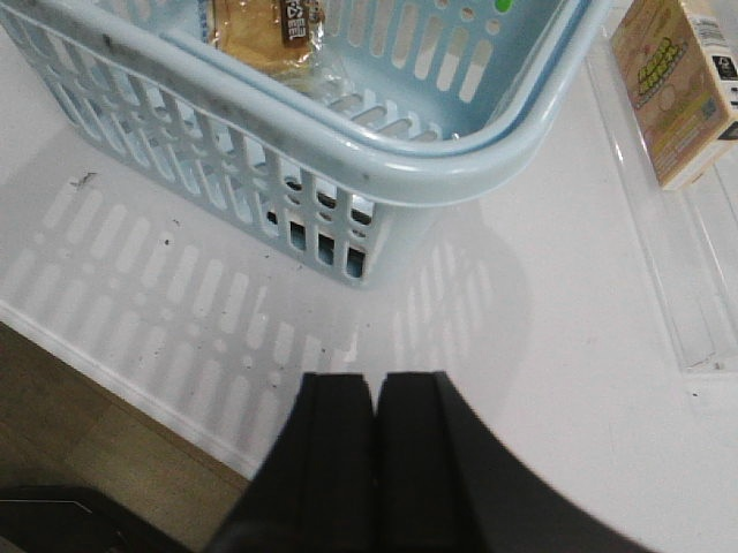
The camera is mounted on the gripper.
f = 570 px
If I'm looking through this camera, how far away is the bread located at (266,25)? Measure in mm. The camera is 392 mm from the bread located at (266,25).
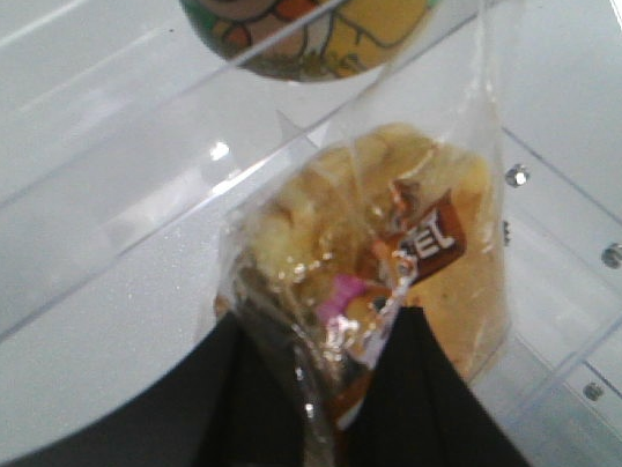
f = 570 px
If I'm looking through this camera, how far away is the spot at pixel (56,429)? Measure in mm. The camera is 299 mm from the spot at pixel (56,429).
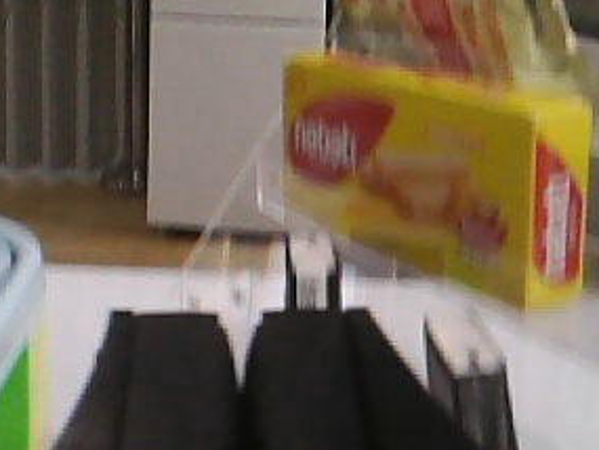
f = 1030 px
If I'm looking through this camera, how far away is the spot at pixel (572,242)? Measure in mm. The camera is 483 mm from the spot at pixel (572,242).
